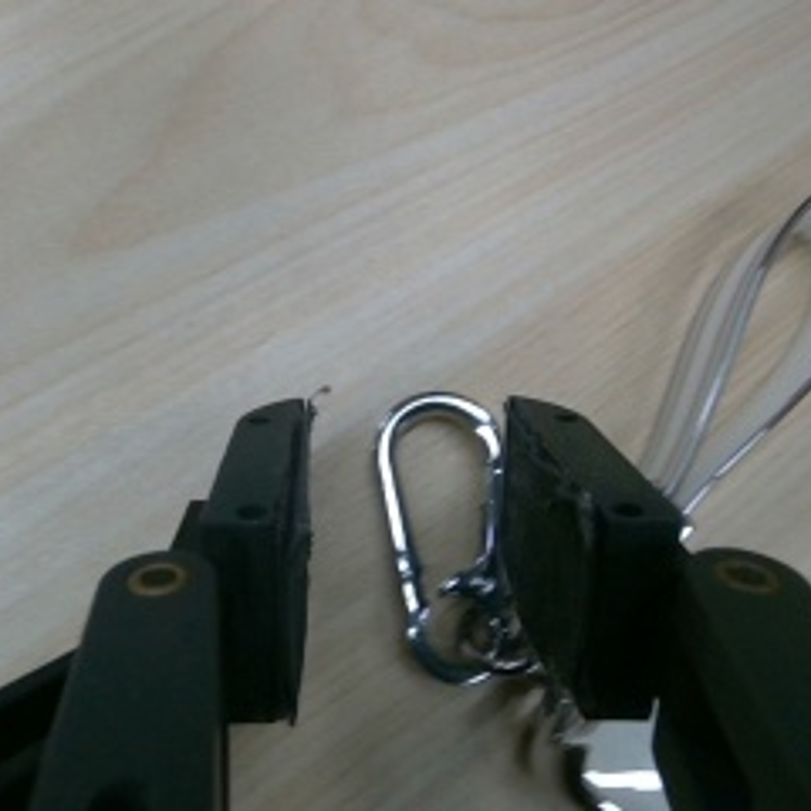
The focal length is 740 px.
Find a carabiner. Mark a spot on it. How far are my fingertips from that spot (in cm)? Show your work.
Where the fingertips would meet: pixel (410, 454), depth ≈ 11.4 cm
Carabiner: pixel (488, 640), depth ≈ 10.1 cm
Forward = object depth − fingertip depth = 10.1 − 11.4 = -1.3 cm
Right of the fingertips ≈ 1.0 cm
Down from the fingertips ≈ 2.5 cm
Total distance = √(forward² + right² + down²) = √((-1.3)² + 1.0² + 2.5²) = 3.0 cm
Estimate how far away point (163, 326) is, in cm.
12.4
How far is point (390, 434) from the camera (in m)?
0.122
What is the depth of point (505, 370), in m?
0.130
